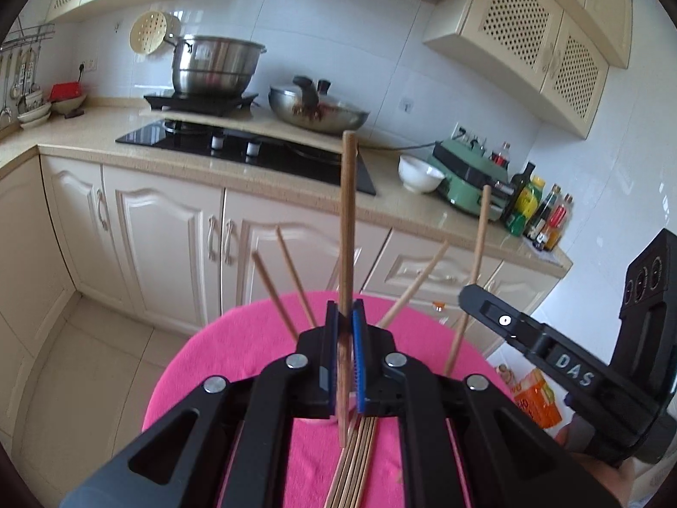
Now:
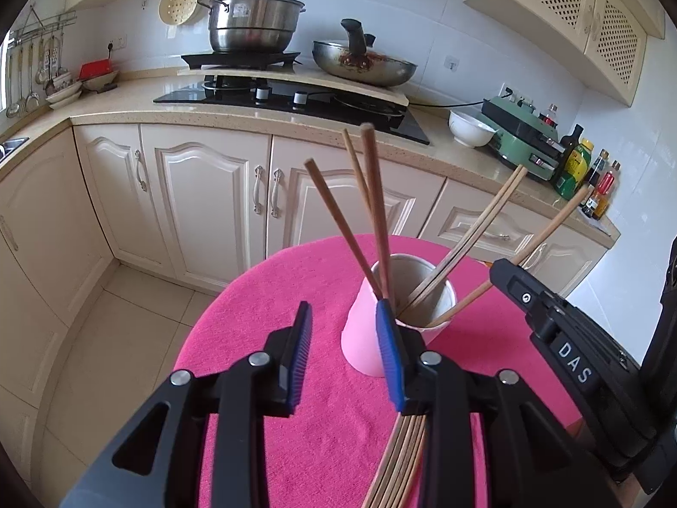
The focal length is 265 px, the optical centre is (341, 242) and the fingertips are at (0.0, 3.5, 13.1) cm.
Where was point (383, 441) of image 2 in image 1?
[329, 478]
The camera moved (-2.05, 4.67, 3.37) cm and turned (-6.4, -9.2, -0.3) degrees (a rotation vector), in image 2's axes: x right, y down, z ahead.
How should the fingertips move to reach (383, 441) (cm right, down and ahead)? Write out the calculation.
Same point in image 1: (329, 478)
Lens distortion: too large to triangulate
Depth ≈ 19.6 cm
Right of the camera ≈ 4.0 cm
Down from the camera ≈ 18.9 cm
Offset = (right, down, depth) - fingertips = (4.0, 18.9, 19.6) - (0.0, 3.5, 13.1) = (4.0, 15.4, 6.5) cm
Would the fingertips close on that exact spot? no
